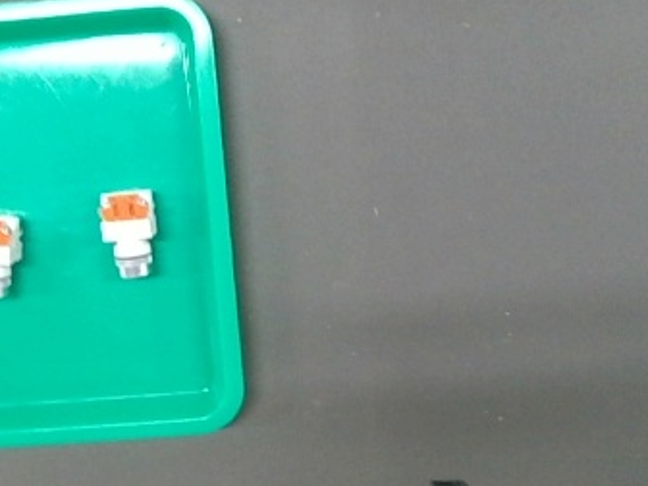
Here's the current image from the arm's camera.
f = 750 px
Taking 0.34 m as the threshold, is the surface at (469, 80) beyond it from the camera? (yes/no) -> yes
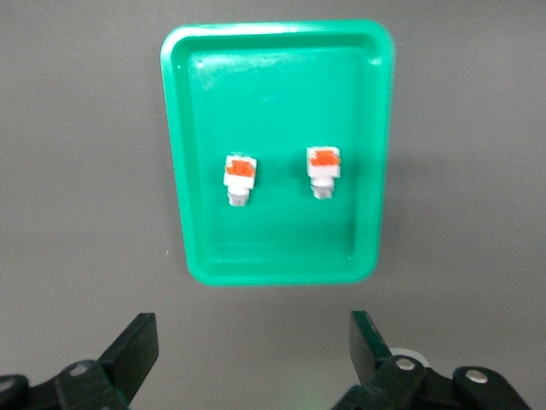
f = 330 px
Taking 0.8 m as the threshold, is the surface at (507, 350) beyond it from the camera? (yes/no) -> no
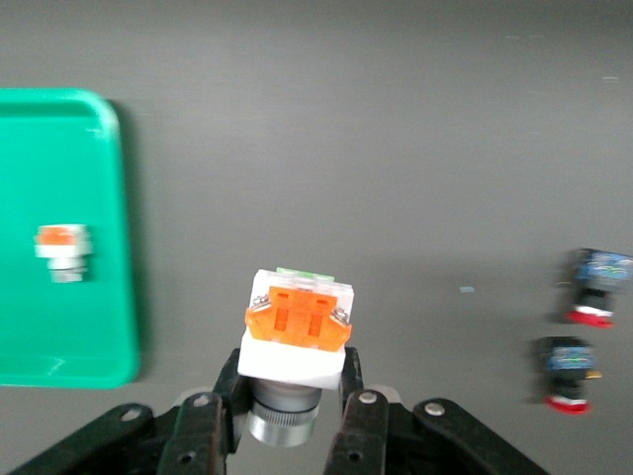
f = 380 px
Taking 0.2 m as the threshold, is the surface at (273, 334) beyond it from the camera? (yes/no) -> no
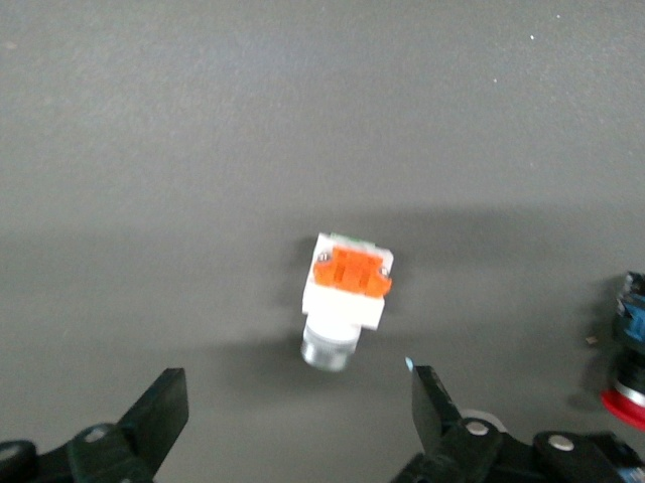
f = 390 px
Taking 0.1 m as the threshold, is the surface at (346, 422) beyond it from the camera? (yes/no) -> yes
